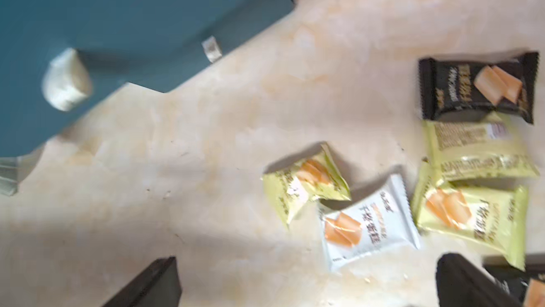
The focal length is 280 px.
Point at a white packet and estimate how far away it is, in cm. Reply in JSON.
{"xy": [372, 226], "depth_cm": 23.4}
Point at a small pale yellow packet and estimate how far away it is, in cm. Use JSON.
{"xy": [474, 150], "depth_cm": 20.9}
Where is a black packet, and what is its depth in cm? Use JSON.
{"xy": [457, 84], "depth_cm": 23.2}
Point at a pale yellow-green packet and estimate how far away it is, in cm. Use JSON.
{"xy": [480, 214], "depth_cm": 21.4}
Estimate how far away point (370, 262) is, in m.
0.245
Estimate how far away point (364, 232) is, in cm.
23.5
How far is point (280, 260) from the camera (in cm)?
26.9
